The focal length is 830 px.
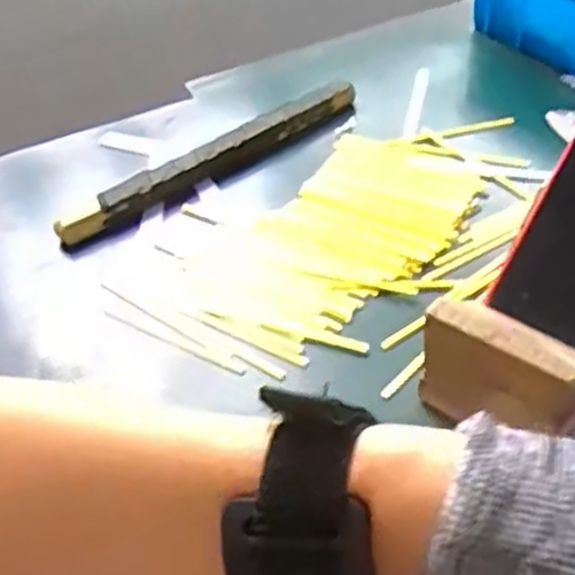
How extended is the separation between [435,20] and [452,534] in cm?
68.6

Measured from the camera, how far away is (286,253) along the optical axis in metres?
0.532

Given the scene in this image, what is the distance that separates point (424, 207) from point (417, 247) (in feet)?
0.120

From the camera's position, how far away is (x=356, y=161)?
1.960ft

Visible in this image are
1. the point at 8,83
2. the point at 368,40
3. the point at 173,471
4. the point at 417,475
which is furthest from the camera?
the point at 8,83

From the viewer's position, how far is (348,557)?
0.196 metres

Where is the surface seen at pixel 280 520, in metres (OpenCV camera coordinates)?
(-0.001, 0.053, 0.197)

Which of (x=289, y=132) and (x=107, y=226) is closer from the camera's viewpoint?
(x=107, y=226)

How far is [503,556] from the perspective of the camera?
177 mm

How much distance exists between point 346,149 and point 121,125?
0.188 m

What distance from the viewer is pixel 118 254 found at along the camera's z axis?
0.564 meters

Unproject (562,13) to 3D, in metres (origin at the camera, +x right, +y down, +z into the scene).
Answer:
(0.236, -0.235, 0.691)

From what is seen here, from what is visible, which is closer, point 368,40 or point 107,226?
point 107,226

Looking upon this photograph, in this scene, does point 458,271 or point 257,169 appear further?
point 257,169

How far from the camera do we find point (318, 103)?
26.02 inches

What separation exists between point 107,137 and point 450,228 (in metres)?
0.279

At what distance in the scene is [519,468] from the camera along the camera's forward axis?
182 mm

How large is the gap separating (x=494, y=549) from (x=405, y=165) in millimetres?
446

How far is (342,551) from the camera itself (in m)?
0.195

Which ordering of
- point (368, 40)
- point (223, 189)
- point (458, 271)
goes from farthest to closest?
1. point (368, 40)
2. point (223, 189)
3. point (458, 271)

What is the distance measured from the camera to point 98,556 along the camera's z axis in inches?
9.01

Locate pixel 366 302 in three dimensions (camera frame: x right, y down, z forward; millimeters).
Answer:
(49, 9, 513)

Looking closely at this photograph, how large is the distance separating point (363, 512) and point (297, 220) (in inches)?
14.41
